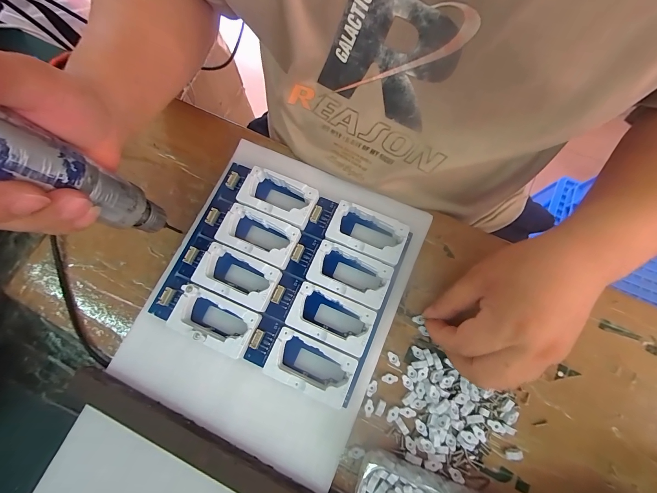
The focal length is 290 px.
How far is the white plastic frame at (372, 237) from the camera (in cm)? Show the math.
Opposite edges: (332, 217), (404, 247)
True span ≈ 7.1 cm
Span in pixels = √((404 − 332)² + (247 − 217)²) = 78 px
Distance from the camera = focal length × true span / span in pixels = 290 × 7.1 / 78 = 26.4 cm
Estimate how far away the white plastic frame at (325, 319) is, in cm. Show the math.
Opposite edges: (294, 301), (369, 336)
True span ≈ 7.0 cm
Span in pixels = √((369 − 294)² + (336 − 301)²) = 83 px
Distance from the camera = focal length × true span / span in pixels = 290 × 7.0 / 83 = 24.5 cm
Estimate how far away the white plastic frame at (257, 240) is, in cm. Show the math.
Opposite edges: (222, 220), (292, 251)
True span ≈ 7.0 cm
Span in pixels = √((292 − 222)² + (251 − 220)²) = 77 px
Distance from the camera = focal length × true span / span in pixels = 290 × 7.0 / 77 = 26.4 cm
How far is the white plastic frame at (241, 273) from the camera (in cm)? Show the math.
Opposite edges: (200, 260), (272, 293)
True span ≈ 7.0 cm
Span in pixels = √((272 − 200)² + (293 − 260)²) = 79 px
Distance from the camera = focal length × true span / span in pixels = 290 × 7.0 / 79 = 25.7 cm
